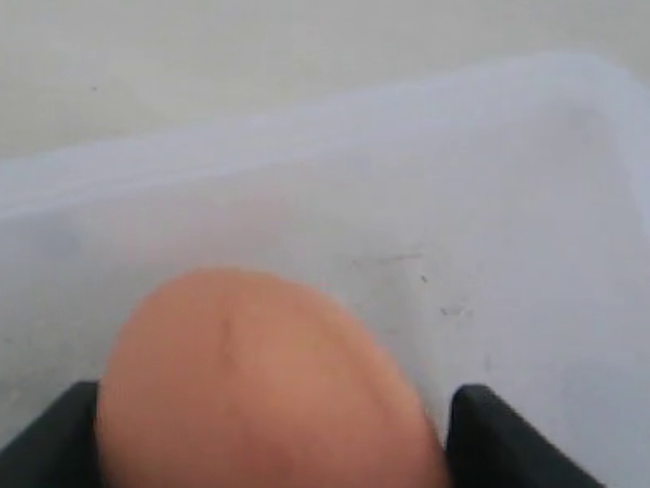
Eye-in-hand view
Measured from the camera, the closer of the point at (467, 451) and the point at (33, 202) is the point at (467, 451).
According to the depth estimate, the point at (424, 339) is 5.7 in from the camera.
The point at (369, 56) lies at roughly 6.3 in from the camera.
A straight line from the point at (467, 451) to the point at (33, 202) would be 3.6 in long.
